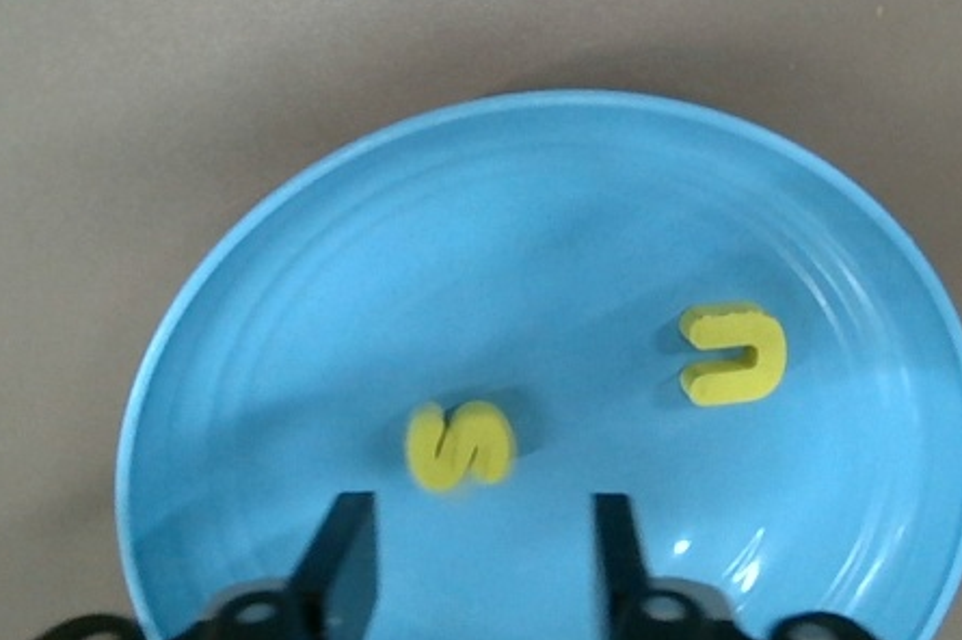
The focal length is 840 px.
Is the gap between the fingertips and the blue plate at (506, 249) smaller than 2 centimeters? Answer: No.
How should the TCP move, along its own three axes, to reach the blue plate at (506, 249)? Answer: 0.4 centimeters right, 5.3 centimeters up, 3.0 centimeters forward.
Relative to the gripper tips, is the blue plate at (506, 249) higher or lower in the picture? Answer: Higher.
